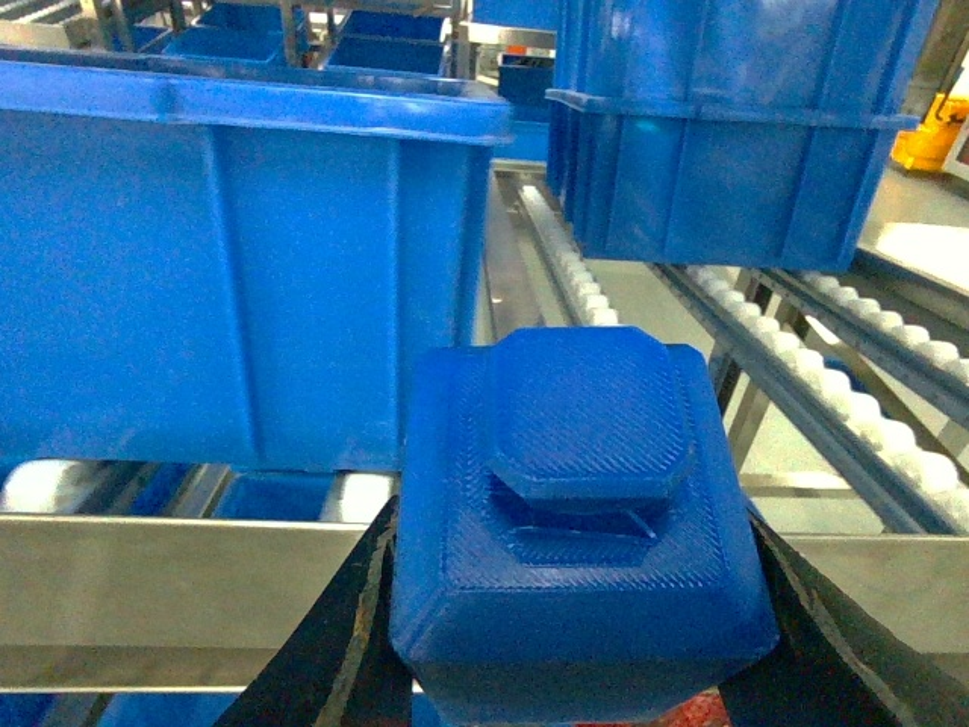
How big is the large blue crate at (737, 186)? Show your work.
Physical size ≈ 33.7 cm
Endpoints: (562, 173), (872, 196)
Apparent size = √((872 − 562)² + (196 − 173)²) = 311 px
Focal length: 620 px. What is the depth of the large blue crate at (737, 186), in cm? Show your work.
Distance from the camera = focal length × physical size ÷ apparent size = 620 × 33.7 ÷ 311 = 67.2 cm
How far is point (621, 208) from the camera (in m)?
0.669
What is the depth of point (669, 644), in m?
0.069
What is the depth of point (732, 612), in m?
0.068
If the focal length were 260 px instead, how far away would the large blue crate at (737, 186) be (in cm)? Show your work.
Distance from the camera = focal length × physical size ÷ apparent size = 260 × 33.7 ÷ 311 = 28.2 cm
